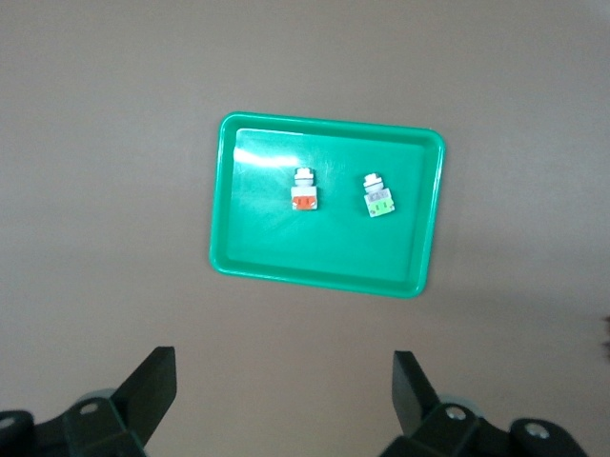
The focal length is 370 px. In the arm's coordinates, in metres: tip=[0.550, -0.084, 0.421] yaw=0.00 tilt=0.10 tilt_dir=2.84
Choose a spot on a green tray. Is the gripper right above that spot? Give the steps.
Green tray: at (334, 247)
Spot straight below the gripper: (327, 255)
Gap right in the image ~ 0.010 m
Gap up in the image ~ 0.014 m
Image right, in the arm's axes = (cos(yaw), sin(yaw)) = (cos(0.00), sin(0.00)) = (1.000, 0.000)
Image up, in the arm's axes = (-sin(yaw), cos(yaw)) = (0.000, 1.000)
Move = gap right * image right + gap up * image up = 0.010 * (1.000, 0.000) + 0.014 * (0.000, 1.000) = (0.010, 0.014) m
Target = tip + move = (0.550, -0.084) + (0.010, 0.014) = (0.560, -0.070) m
Distance to move = sqrt(0.010**2 + 0.014**2) = 0.017 m
Lined up (within 0.02 m)? 0.017 < 0.02, so yes
